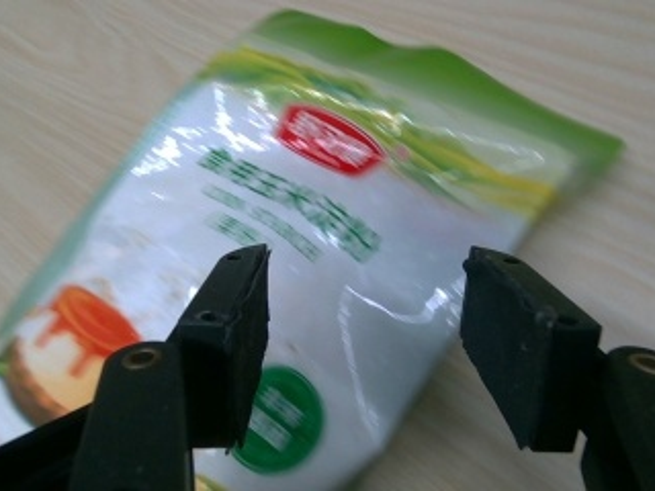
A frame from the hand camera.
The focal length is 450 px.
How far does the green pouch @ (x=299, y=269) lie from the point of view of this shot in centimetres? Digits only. 13.0
